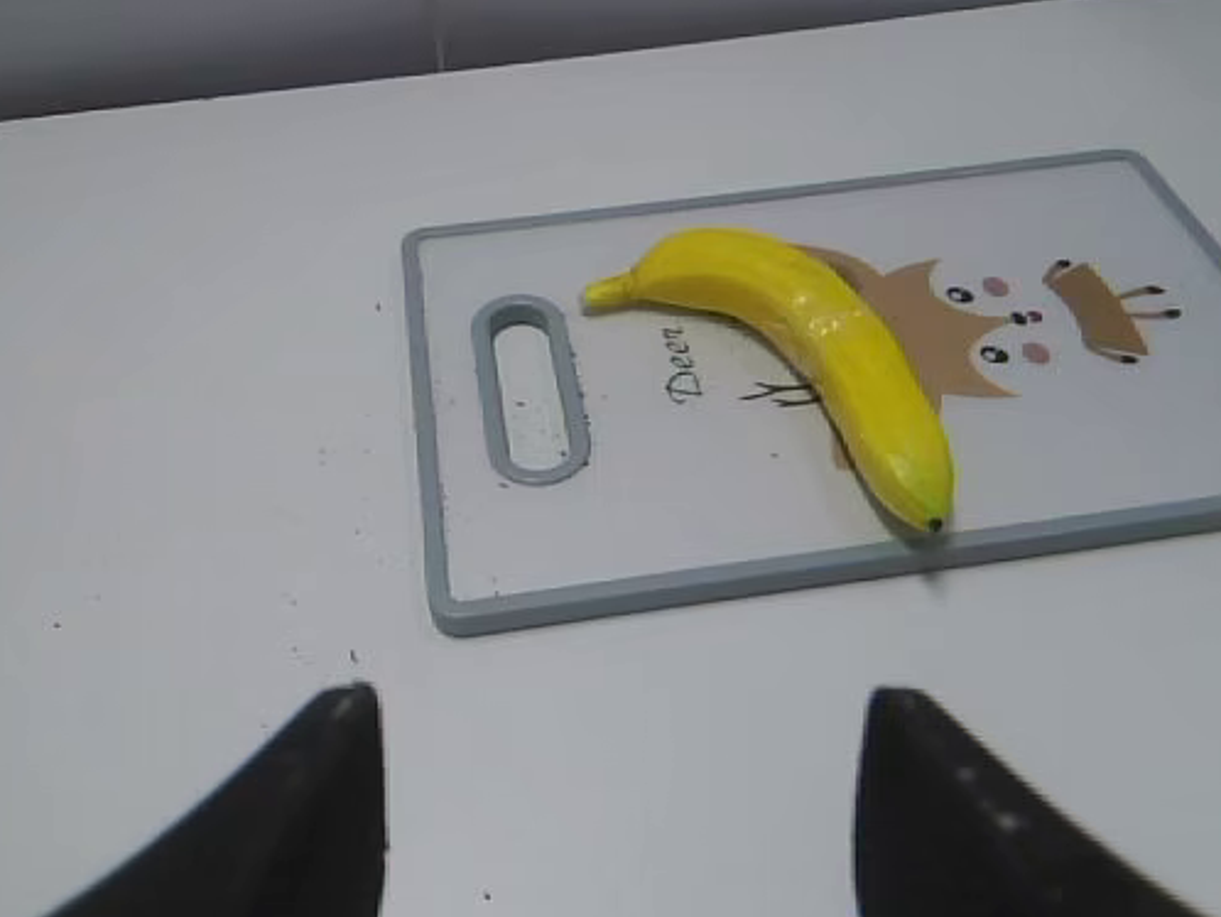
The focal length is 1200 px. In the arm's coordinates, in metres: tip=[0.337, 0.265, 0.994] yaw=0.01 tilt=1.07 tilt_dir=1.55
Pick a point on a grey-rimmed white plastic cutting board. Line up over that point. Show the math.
Grey-rimmed white plastic cutting board: pixel (452, 430)
Spot straight below the gripper: below the image
Offset right in the image ≈ -0.049 m
Offset up in the image ≈ 0.271 m
Image right, in the arm's axes = (cos(yaw), sin(yaw)) = (cos(0.01), sin(0.01)) = (1.000, 0.010)
Image up, in the arm's axes = (-sin(yaw), cos(yaw)) = (-0.010, 1.000)
Move = offset right · image right + offset up · image up = -0.049 · (1.000, 0.010) + 0.271 · (-0.010, 1.000) = (-0.052, 0.271) m
Target = tip + move = (0.337, 0.265) + (-0.052, 0.271) = (0.285, 0.536) m
Length of the move = √((-0.052)² + 0.271²) = 0.276 m
Lined up before the move (within 0.02 m)? 0.276 ≥ 0.02, so no
